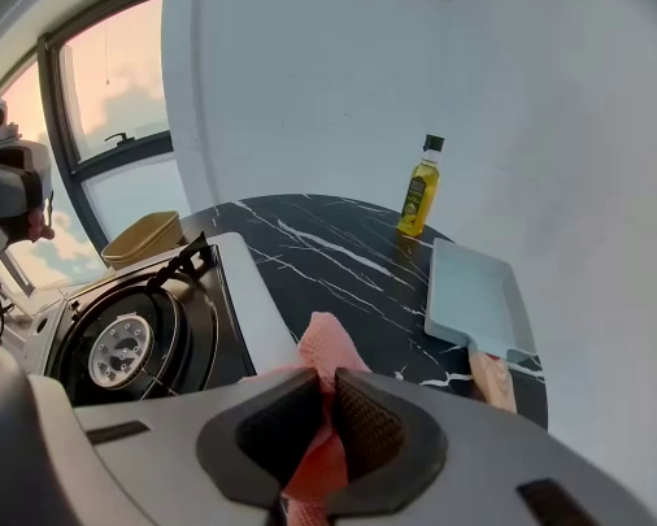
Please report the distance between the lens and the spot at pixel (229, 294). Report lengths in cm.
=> 15.8 cm
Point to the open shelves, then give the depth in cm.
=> I can't spot any open shelves.
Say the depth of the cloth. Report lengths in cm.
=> 10.8 cm
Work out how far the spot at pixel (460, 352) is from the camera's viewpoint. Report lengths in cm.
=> 20.5 cm
